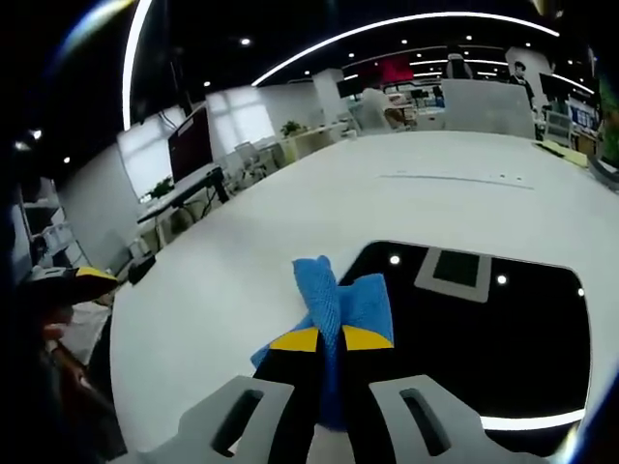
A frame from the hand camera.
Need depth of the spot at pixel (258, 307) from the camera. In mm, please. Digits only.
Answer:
175
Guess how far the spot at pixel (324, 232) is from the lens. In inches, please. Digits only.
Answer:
10.0
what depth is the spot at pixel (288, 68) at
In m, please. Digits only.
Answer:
3.606
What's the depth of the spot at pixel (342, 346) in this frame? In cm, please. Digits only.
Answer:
8.6
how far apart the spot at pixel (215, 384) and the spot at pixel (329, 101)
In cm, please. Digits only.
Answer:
592.5
